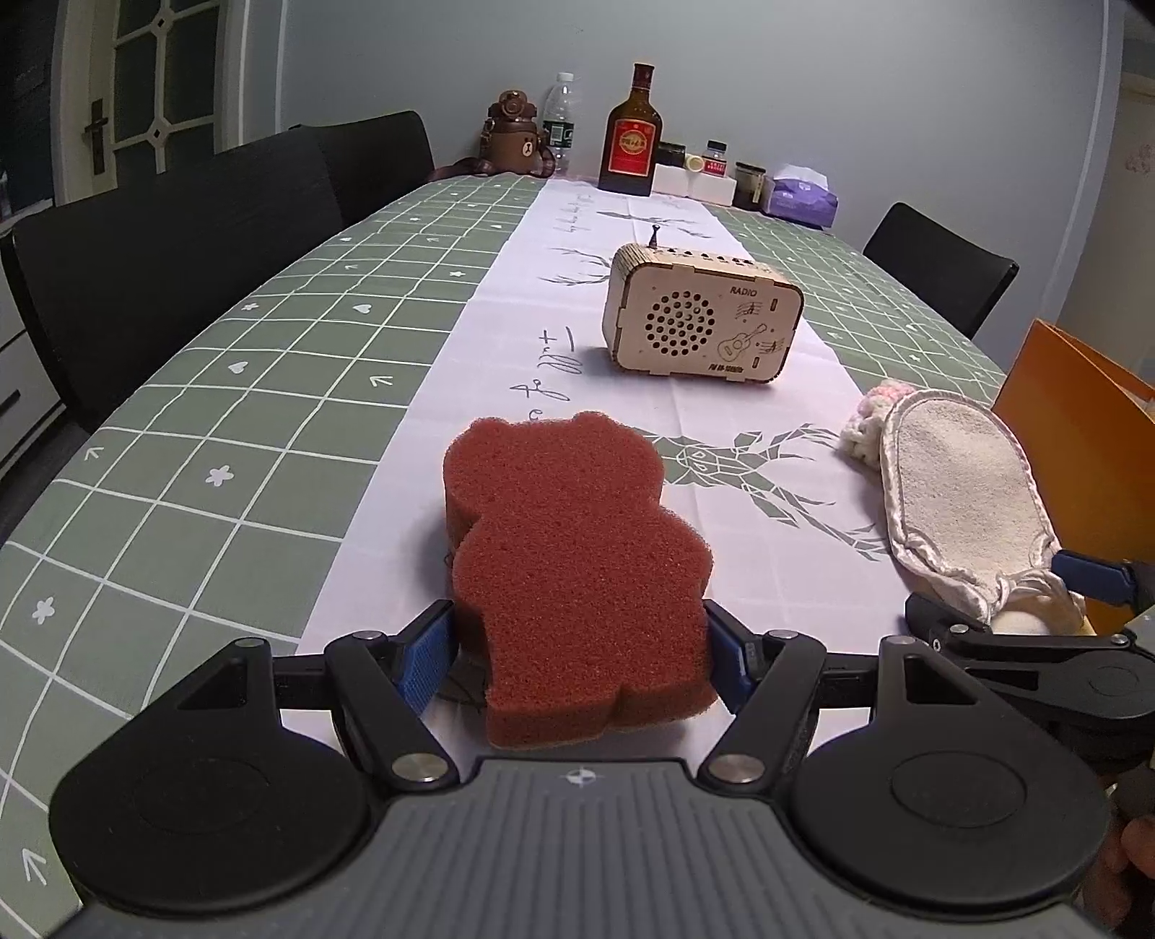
### Depth of the red-brown bear-shaped sponge from the viewer, in inches? Don't use digits.
Six inches

### Is the red-brown bear-shaped sponge more than 4 inches in width?
No

### Which of these two is further from the camera: the purple tissue pack, the wooden radio?
The purple tissue pack

